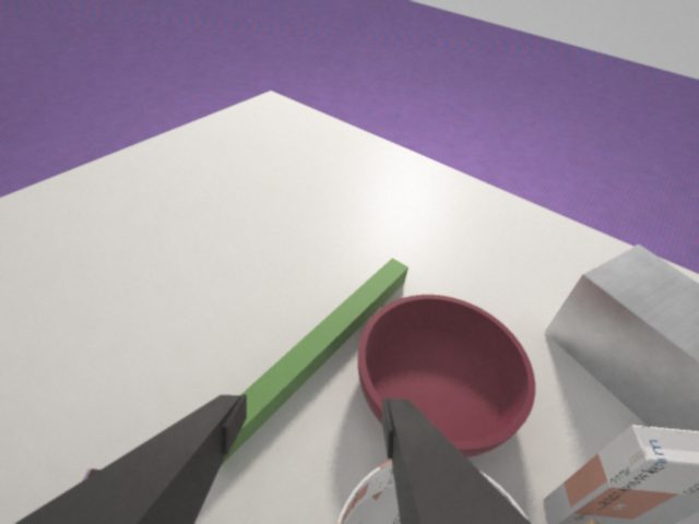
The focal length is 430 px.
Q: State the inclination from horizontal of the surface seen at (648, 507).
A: roughly 90 degrees
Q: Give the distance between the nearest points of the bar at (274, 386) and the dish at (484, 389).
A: roughly 1.6 centimetres
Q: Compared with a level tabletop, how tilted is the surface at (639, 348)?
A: roughly 90 degrees
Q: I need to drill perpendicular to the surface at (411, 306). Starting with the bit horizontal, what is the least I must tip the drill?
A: roughly 6 degrees
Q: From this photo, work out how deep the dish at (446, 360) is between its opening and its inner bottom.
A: roughly 3.1 centimetres
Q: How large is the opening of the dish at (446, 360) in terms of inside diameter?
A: roughly 11.4 centimetres
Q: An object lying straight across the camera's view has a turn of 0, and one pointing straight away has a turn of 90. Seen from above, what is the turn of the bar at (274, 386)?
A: roughly 52 degrees
